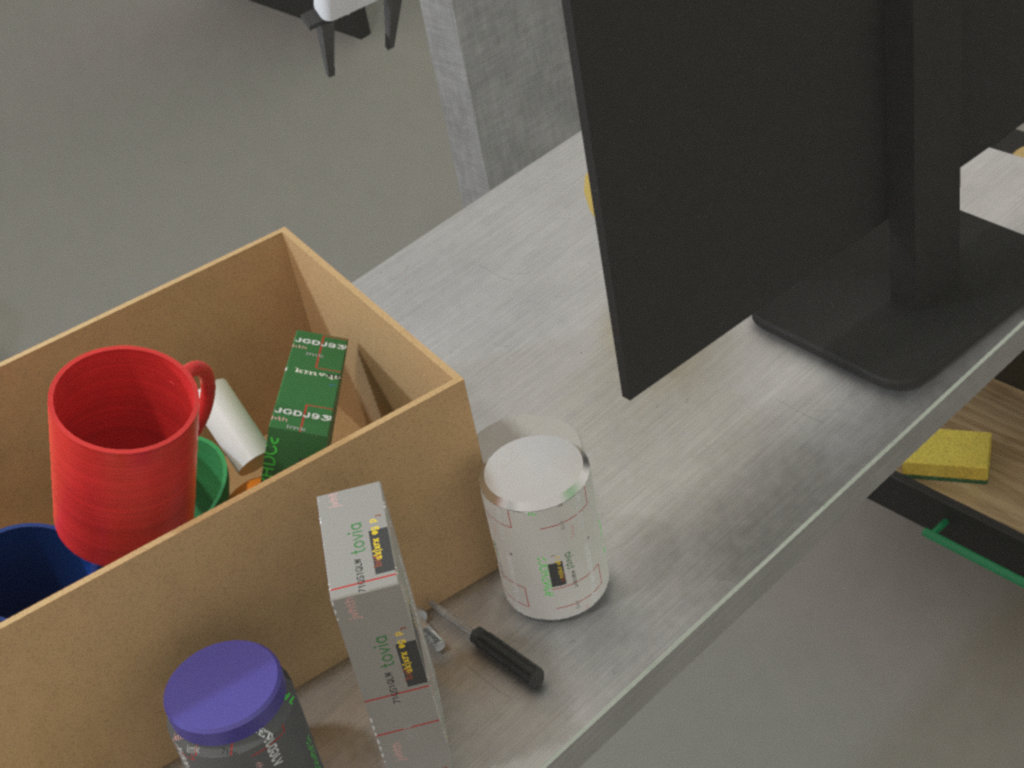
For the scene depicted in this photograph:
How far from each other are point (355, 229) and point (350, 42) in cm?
80.4

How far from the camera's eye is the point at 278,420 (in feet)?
3.466

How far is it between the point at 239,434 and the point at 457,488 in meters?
0.174

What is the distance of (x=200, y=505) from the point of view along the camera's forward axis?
118.8 cm

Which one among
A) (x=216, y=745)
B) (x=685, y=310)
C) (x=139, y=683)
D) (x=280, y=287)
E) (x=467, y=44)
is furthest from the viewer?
(x=467, y=44)

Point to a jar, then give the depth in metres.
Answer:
(237, 711), 0.948 metres

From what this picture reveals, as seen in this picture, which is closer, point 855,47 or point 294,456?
point 294,456

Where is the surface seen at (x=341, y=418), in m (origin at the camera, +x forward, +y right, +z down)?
(1.317, -0.138, 0.028)

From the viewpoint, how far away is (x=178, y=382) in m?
1.021

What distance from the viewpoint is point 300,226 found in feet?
10.287

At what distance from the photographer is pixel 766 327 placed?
1.316 meters

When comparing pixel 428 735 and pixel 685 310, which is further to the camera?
pixel 685 310

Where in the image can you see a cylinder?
(236,431)

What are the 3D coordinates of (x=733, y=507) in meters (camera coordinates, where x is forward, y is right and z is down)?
(1.168, 0.159, 0.089)

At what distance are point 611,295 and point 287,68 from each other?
273.1 centimetres

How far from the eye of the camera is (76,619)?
3.184 feet

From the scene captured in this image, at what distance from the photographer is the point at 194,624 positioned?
102.4cm

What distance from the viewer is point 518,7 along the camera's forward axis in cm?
221.3

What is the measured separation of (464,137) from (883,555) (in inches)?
32.22
